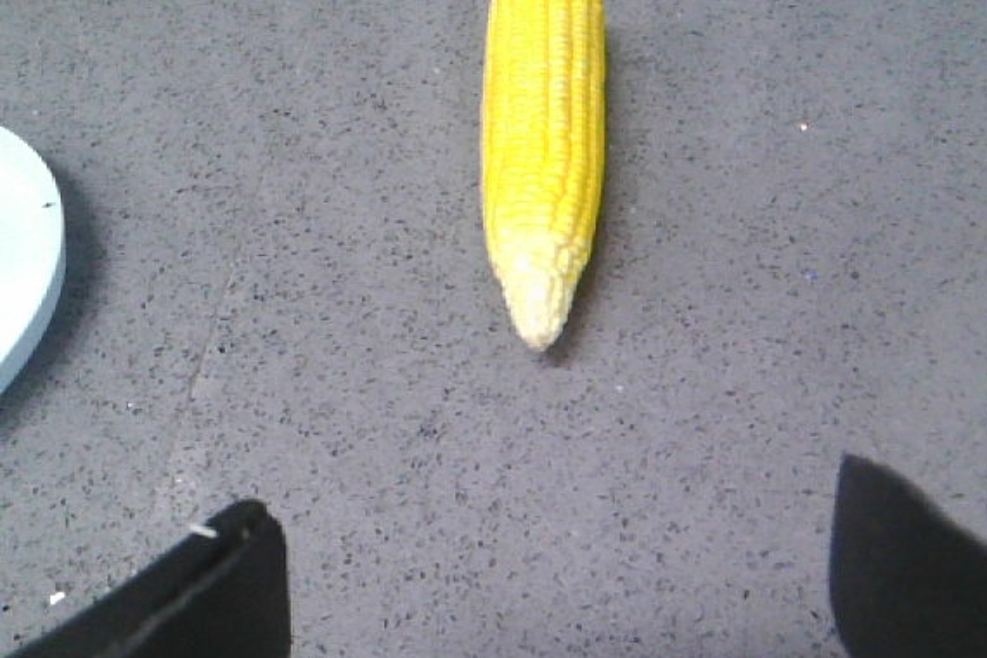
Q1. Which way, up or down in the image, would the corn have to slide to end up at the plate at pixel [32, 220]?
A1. down

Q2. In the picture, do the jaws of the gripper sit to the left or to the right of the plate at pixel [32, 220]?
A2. right

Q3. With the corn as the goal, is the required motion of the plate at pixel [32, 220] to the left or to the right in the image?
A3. right

